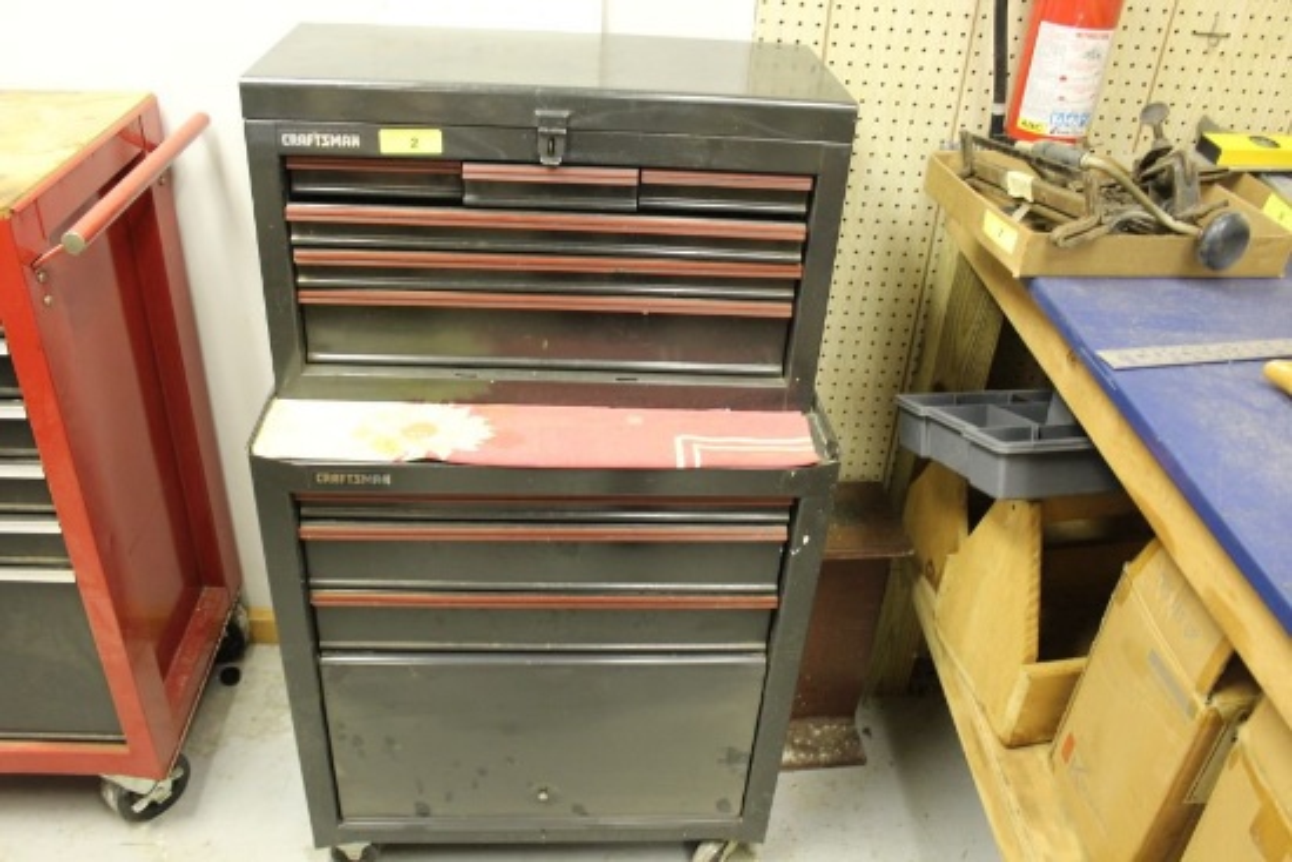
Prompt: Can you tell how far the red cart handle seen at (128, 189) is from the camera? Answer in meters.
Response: 1.76

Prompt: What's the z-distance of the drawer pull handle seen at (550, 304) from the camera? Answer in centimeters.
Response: 169

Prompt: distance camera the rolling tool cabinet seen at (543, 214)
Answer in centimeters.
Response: 164

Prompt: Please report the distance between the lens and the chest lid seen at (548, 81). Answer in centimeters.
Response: 161

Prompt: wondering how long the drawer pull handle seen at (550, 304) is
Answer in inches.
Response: 22

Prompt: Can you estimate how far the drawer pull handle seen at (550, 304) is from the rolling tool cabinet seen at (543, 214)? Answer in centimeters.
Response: 11

